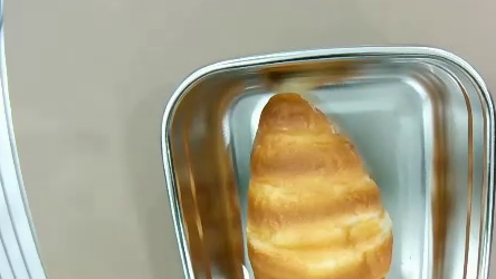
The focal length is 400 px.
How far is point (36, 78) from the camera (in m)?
0.20
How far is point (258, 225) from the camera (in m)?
0.17
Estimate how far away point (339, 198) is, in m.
0.17
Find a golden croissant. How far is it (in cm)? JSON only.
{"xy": [316, 228], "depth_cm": 16.7}
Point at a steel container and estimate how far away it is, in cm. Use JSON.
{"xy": [180, 127], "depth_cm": 15.5}
